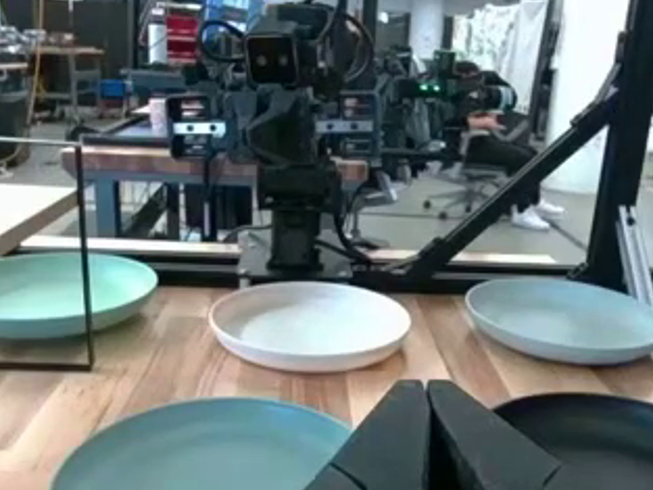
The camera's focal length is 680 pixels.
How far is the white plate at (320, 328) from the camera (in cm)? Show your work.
Physical span ≈ 18.3 cm
Opposite edges: (211, 327), (409, 327)
Span in pixels = 409 − 211 = 198 px
Distance from the camera = focal length × physical span / span in pixels = 680 × 18.3 / 198 = 62.8 cm
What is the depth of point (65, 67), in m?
4.214
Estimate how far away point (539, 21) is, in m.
4.204
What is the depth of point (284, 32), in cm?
57.1
